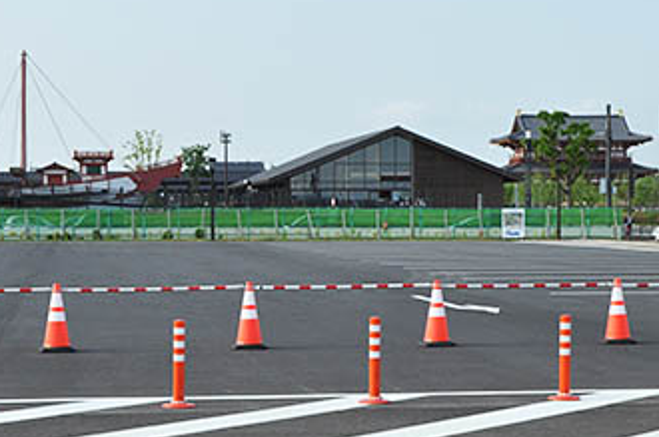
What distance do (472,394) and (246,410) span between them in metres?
2.30

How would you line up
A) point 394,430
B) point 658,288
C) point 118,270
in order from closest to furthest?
point 394,430 → point 658,288 → point 118,270

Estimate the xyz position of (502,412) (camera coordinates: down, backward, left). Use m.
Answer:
(1.66, -12.54, -1.48)

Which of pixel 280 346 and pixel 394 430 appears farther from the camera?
pixel 280 346

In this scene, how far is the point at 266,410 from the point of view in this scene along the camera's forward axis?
12.7 m

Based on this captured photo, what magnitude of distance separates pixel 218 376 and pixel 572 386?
3.66m

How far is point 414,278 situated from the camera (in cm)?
3485

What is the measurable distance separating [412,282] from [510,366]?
16271 mm

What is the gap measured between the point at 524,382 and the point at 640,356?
2.96m

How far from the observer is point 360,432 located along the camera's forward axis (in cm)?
1153

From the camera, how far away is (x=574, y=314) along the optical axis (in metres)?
23.4

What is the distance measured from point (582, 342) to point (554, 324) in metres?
2.66

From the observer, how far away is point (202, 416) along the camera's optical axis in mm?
12412

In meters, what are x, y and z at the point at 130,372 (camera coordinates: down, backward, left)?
(1.65, -15.82, 2.14)

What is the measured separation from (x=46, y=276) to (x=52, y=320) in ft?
64.4

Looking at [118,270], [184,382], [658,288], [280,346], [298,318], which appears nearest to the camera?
[184,382]

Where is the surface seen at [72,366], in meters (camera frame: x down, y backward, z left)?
(1.64, -16.37, 2.85)

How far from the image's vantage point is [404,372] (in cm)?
1566

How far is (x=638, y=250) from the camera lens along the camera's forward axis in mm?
56711

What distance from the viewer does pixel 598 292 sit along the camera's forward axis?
29.4m

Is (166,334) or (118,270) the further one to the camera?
(118,270)

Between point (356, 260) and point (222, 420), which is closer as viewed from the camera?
point (222, 420)

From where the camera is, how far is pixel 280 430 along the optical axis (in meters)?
11.6
